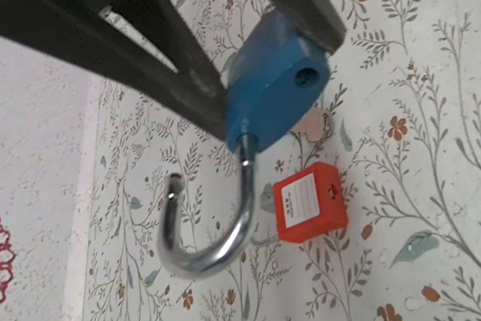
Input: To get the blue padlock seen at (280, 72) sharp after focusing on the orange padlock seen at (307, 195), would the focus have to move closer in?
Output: yes
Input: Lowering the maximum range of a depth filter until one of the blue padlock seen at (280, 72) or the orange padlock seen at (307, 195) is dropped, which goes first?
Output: the orange padlock
